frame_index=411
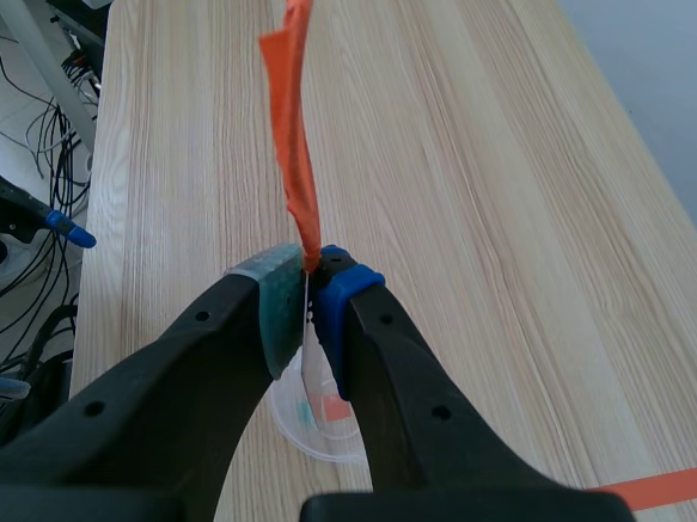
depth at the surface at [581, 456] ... 14.5 in
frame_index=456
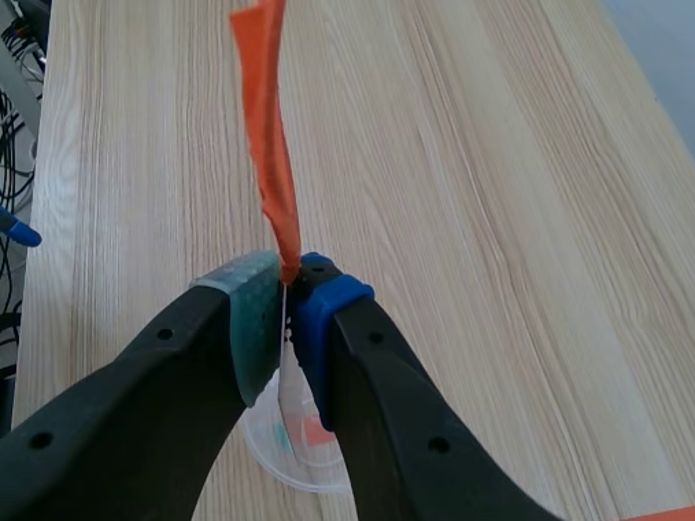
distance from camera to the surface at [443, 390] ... 15.5 in
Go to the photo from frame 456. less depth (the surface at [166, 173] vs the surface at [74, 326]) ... the surface at [74, 326]
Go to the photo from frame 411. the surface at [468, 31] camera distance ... 23.5 in
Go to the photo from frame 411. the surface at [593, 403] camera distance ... 15.3 in
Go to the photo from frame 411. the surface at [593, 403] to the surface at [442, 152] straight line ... 11.1 in
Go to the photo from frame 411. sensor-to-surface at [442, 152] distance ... 19.8 in
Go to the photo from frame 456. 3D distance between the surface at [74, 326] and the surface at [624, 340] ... 16.7 in
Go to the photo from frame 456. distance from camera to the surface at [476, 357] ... 16.1 in
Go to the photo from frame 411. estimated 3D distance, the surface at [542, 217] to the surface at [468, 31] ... 11.3 in
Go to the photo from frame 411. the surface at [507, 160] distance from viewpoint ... 19.8 in
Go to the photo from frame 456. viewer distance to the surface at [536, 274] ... 17.5 in
